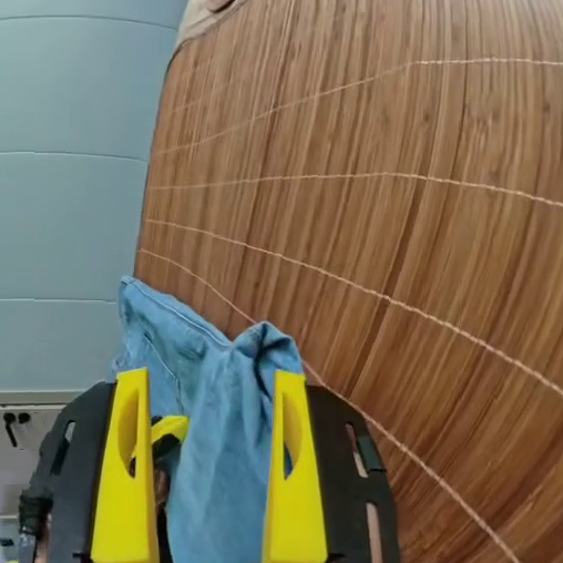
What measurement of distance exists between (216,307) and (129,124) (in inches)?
37.06

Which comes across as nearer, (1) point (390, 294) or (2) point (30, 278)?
(1) point (390, 294)

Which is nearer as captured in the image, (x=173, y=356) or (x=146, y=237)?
(x=173, y=356)

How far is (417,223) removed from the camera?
147 mm

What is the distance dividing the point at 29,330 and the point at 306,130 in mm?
1145

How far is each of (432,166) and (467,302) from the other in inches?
2.51

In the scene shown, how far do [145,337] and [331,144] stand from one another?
0.360m

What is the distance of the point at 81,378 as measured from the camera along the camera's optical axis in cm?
102.4

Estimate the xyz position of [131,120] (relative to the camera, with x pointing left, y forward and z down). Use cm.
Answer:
(45.4, 93.7, -57.6)

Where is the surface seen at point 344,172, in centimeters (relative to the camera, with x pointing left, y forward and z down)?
(-3.9, 19.0, -6.6)

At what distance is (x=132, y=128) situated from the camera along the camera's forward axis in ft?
3.106

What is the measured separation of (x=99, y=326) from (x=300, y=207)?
1088 mm

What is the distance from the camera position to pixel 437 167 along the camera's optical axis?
0.459 feet

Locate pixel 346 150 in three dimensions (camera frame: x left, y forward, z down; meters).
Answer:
(-0.041, 0.189, -0.081)

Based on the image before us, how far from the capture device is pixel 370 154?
17.4 cm

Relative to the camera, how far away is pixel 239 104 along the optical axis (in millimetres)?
309

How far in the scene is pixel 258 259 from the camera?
0.260 metres

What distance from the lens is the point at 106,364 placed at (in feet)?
3.532

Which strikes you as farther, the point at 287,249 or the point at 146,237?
the point at 146,237

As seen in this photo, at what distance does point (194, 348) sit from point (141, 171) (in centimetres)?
91.8

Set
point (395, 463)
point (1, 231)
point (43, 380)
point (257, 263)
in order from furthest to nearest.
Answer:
point (43, 380), point (1, 231), point (257, 263), point (395, 463)

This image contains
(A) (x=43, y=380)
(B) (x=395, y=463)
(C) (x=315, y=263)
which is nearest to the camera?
(B) (x=395, y=463)

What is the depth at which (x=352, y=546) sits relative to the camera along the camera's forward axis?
0.174 ft
